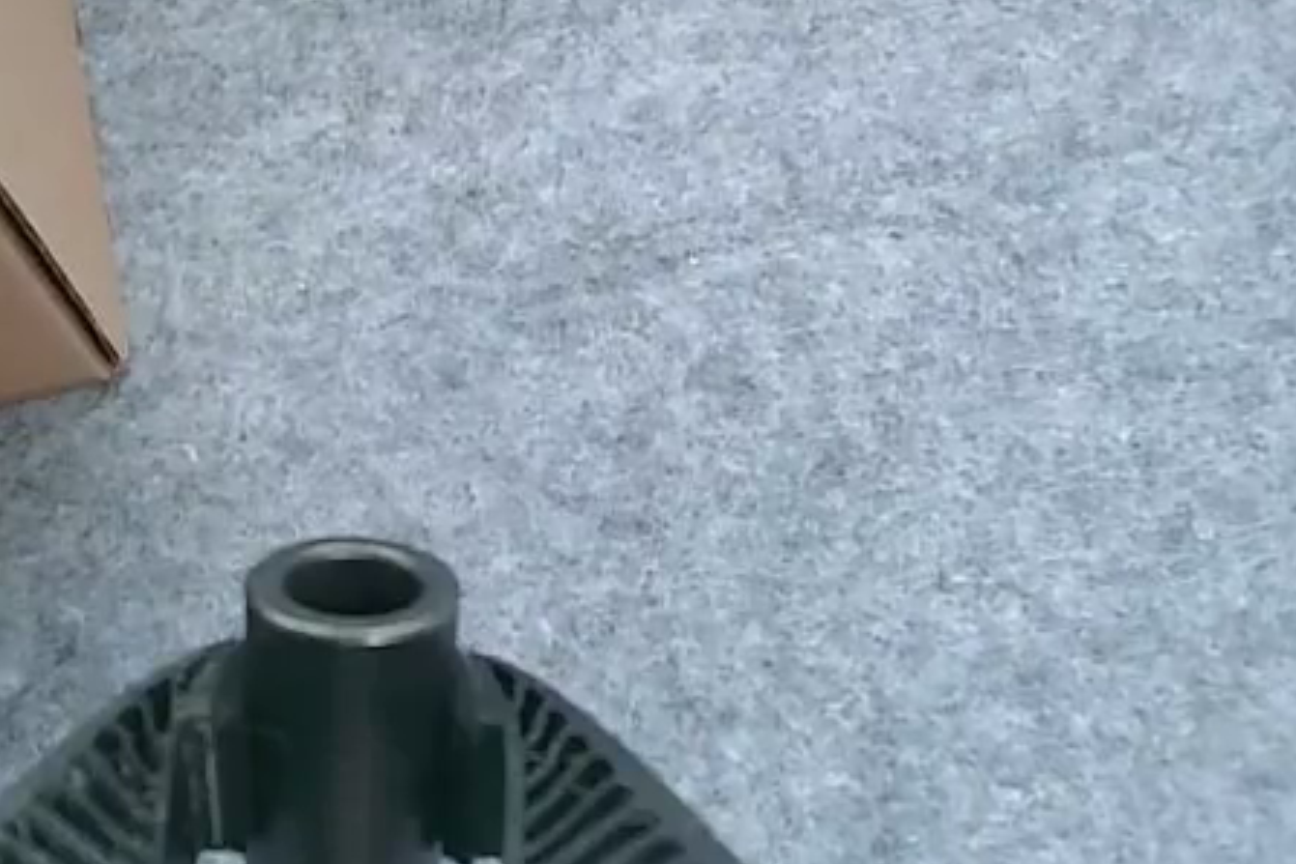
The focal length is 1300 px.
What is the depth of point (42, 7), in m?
0.20
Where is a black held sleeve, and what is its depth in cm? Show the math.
Position in the image: (343, 766)
Endpoints: (253, 762), (449, 742)
Size in the image = sqrt((449 - 253)^2 + (762 - 742)^2) = 197 px
Actual size ≈ 1.7 cm
Distance from the camera = focal length * actual size / size in the image = 1300 * 1.7 / 197 = 11.2 cm
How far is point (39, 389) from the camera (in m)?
0.20
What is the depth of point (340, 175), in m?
0.21
